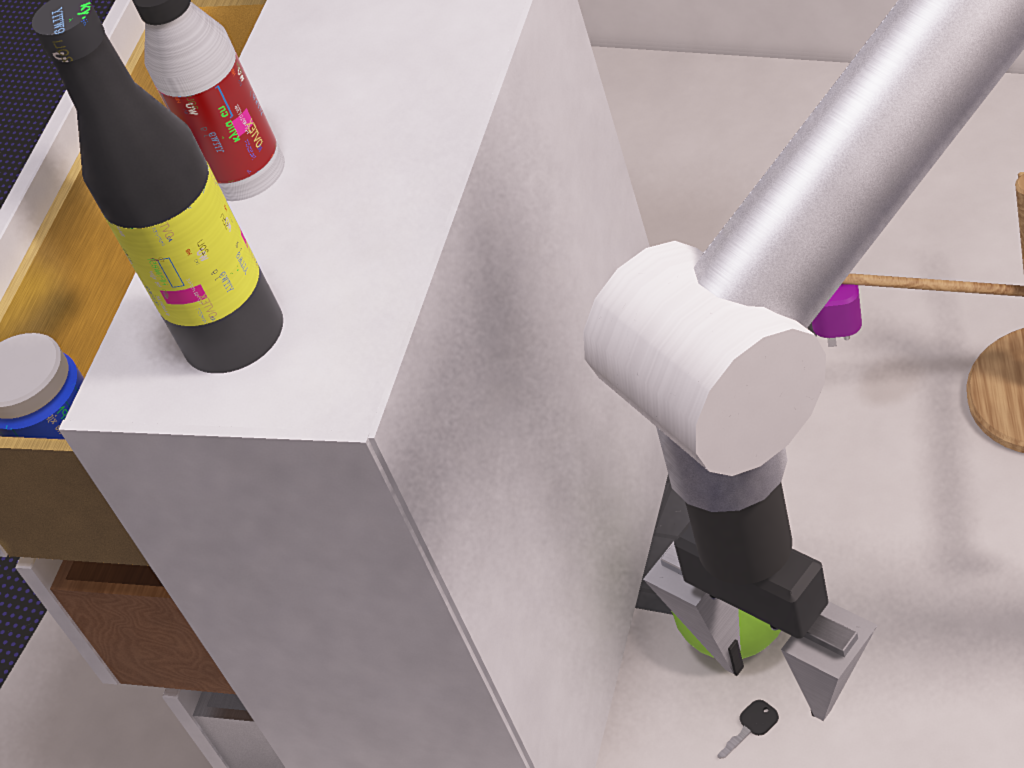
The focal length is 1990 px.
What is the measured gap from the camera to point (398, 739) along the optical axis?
4.257 ft

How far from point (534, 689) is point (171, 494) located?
0.959 ft

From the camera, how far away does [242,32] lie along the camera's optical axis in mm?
1403

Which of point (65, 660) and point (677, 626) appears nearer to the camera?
point (677, 626)

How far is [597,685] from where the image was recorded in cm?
140.8

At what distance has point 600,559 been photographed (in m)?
1.406

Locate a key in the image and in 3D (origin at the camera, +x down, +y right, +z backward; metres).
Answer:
(752, 724), at (0.238, 0.168, -1.395)

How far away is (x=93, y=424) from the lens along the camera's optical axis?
1097mm

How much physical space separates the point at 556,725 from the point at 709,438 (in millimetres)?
593

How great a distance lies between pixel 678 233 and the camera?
173.2 centimetres

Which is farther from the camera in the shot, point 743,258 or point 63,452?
point 63,452

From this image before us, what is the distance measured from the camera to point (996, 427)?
4.900 ft

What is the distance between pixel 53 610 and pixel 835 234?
704 millimetres

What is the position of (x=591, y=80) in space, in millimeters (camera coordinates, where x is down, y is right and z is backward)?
(-207, 54, -1357)

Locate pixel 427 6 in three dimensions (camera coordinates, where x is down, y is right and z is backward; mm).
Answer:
(-240, -54, -1267)

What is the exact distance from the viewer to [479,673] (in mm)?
1201

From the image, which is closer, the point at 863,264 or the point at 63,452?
the point at 63,452

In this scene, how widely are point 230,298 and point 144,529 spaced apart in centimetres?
17.8
